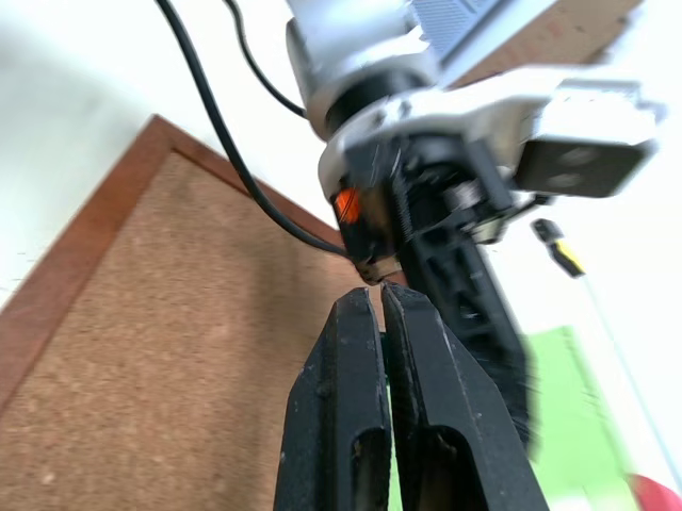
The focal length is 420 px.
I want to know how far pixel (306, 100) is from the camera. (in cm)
approximately 17.3 cm

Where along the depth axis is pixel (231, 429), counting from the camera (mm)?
approximately 172 mm

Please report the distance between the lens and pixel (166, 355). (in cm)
approximately 17.0 cm

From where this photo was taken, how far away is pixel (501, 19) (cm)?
approximately 117.4 cm

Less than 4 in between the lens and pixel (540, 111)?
no

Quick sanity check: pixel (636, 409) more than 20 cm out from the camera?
yes

